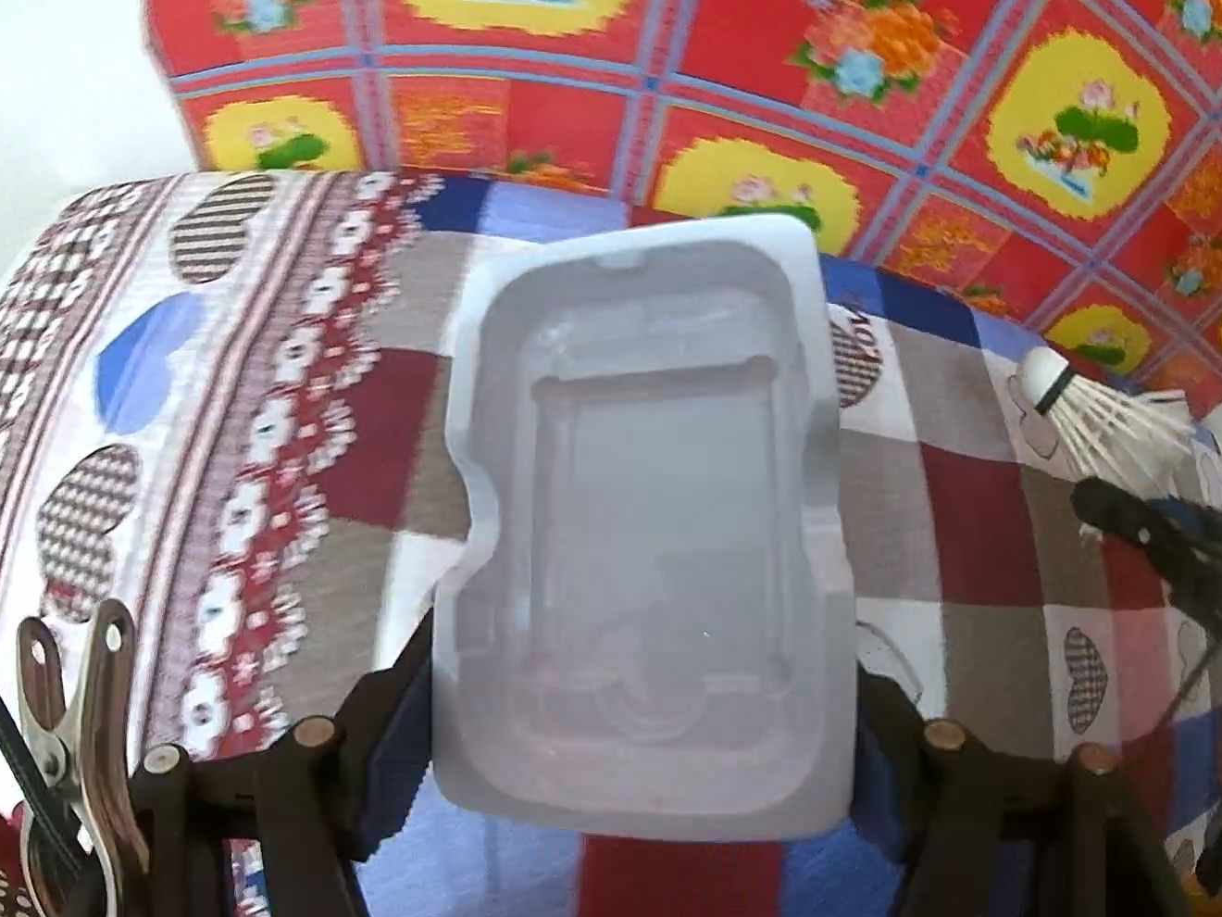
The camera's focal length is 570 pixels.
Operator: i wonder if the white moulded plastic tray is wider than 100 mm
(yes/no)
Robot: No.
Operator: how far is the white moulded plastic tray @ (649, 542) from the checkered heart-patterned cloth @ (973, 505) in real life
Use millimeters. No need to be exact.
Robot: As the crow flies, the checkered heart-patterned cloth to the white moulded plastic tray is 215 mm.
